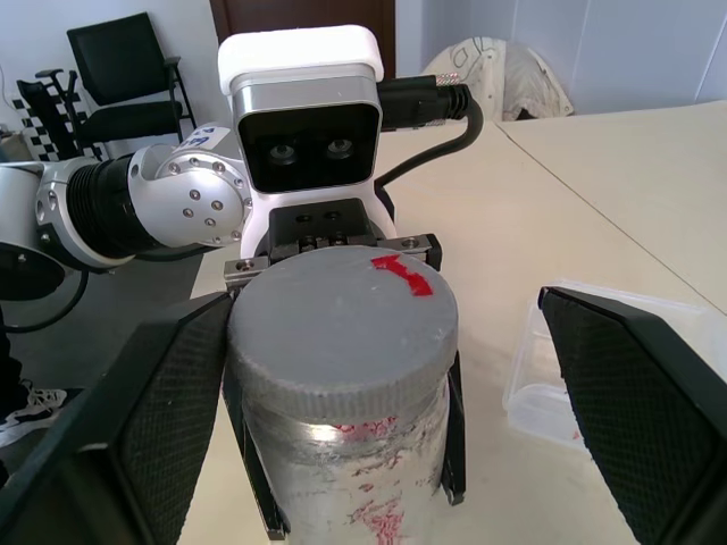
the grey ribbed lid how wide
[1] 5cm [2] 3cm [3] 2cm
1
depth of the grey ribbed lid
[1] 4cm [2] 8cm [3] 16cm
2
